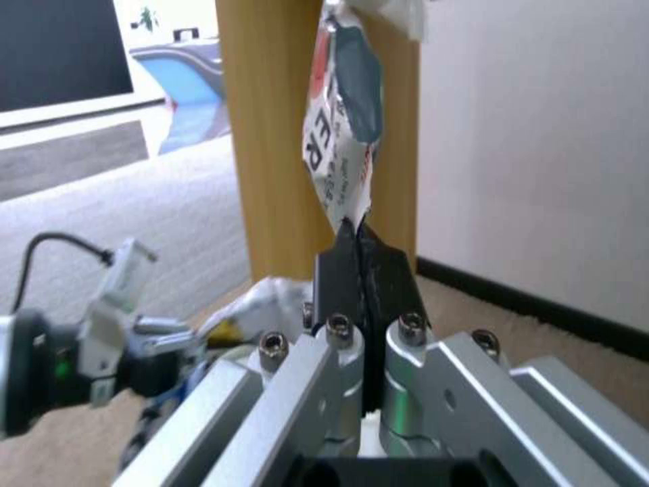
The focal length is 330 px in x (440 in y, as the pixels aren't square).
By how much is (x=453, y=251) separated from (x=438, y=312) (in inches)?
6.17

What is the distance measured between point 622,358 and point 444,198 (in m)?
0.456

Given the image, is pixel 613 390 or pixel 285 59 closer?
pixel 285 59

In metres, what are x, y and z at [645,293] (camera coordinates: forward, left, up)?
(0.652, -0.646, -0.076)

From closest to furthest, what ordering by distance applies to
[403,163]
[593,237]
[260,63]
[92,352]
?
[92,352] < [260,63] < [403,163] < [593,237]

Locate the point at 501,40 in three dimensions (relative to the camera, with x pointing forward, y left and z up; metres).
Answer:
(0.701, -0.381, 0.330)

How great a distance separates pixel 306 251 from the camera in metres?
0.413

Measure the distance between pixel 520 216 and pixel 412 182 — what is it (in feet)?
1.241

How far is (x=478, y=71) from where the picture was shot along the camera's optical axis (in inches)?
29.46

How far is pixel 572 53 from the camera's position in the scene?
0.627 m

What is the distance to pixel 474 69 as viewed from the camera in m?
0.754

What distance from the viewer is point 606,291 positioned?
69.4 cm

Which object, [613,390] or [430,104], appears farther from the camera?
[430,104]

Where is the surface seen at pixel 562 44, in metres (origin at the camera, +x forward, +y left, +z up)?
(0.633, -0.466, 0.293)

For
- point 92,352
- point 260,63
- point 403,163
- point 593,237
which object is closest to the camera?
point 92,352

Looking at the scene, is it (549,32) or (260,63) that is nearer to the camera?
(260,63)

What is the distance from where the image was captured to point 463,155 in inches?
32.57

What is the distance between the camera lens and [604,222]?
0.665 metres

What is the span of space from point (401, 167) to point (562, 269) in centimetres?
48.9

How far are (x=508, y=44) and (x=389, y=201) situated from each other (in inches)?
17.03

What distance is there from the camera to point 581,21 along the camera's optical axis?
606 mm

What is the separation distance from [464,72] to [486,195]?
0.231 meters

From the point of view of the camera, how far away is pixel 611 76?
23.59 inches
